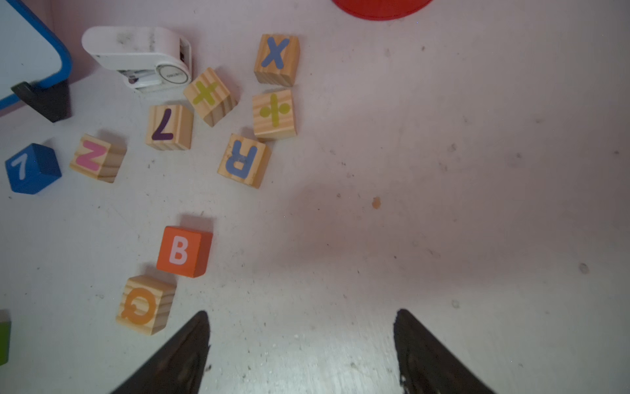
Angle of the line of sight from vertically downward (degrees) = 10
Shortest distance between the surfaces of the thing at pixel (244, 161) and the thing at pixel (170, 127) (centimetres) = 3.6
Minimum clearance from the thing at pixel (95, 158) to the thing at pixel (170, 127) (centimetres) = 3.0
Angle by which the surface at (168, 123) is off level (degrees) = 1
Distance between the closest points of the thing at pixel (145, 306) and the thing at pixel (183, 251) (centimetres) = 0.9
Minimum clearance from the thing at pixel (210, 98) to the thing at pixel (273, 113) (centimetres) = 1.9
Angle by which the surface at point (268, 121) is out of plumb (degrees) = 87
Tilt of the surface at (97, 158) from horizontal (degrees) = 2
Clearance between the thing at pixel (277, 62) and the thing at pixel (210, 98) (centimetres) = 2.3
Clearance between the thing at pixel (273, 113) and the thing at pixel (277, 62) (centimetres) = 1.0
